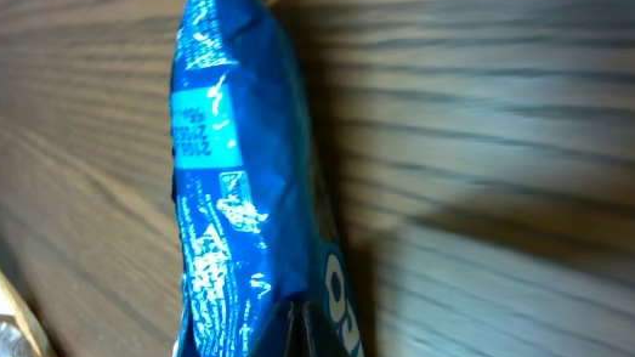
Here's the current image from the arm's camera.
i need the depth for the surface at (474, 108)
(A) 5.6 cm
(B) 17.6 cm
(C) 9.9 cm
(C) 9.9 cm
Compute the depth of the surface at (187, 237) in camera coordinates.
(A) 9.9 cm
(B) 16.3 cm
(A) 9.9 cm
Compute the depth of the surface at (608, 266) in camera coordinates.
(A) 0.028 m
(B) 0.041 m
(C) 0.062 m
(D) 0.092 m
(D) 0.092 m
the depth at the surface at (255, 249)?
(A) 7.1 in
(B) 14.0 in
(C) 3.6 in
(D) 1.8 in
(C) 3.6 in
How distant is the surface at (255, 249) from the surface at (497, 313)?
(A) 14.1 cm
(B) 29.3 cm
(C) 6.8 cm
(C) 6.8 cm
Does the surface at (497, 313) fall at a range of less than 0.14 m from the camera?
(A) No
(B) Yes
(B) Yes
